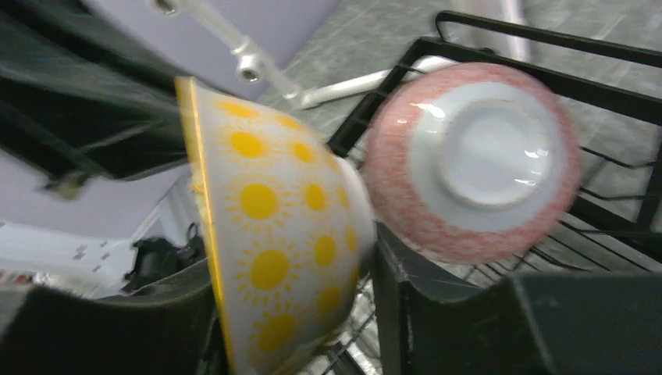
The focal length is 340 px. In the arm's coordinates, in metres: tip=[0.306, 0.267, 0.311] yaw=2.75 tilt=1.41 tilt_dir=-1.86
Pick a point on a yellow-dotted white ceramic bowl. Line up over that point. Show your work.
Yellow-dotted white ceramic bowl: at (288, 222)
Where the gripper would land: (472, 316)
Error right in the image ≈ 0.027 m, after correcting for the viewing angle (in raw pixels, the point is left of the landing spot)
Error up in the image ≈ -0.024 m, after correcting for the viewing angle (in raw pixels, the point is above the landing spot)
Image right, in the arm's axes = (cos(yaw), sin(yaw)) = (cos(2.75), sin(2.75)) = (-0.924, 0.382)
Image up, in the arm's axes = (-sin(yaw), cos(yaw)) = (-0.382, -0.924)
Move = error right · image right + error up · image up = 0.027 · (-0.924, 0.382) + (-0.024) · (-0.382, -0.924) = (-0.016, 0.032) m
New position = tip + move = (0.306, 0.267) + (-0.016, 0.032) = (0.290, 0.299) m
Distance to move = √((-0.016)² + 0.032²) = 0.036 m
Lined up before moving (within 0.02 m)? 0.036 ≥ 0.02, so no
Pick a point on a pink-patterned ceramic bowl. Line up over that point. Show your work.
Pink-patterned ceramic bowl: at (472, 164)
Where the gripper would land: (472, 316)
Error right in the image ≈ 0.064 m
Error up in the image ≈ 0.023 m
Image right, in the arm's axes = (cos(yaw), sin(yaw)) = (cos(2.75), sin(2.75)) = (-0.924, 0.382)
Image up, in the arm's axes = (-sin(yaw), cos(yaw)) = (-0.382, -0.924)
Move = error right · image right + error up · image up = 0.064 · (-0.924, 0.382) + 0.023 · (-0.382, -0.924) = (-0.068, 0.003) m
New position = tip + move = (0.306, 0.267) + (-0.068, 0.003) = (0.238, 0.270) m
Distance to move = √((-0.068)² + 0.003²) = 0.068 m
Lined up before moving (within 0.02 m)? 0.068 ≥ 0.02, so no
